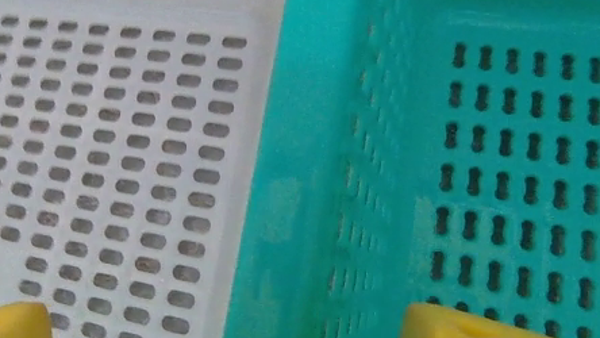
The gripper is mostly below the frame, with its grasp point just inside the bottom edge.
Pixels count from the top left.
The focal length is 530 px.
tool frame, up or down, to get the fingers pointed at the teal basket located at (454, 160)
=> down
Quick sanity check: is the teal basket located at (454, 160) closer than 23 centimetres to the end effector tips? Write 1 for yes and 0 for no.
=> 1
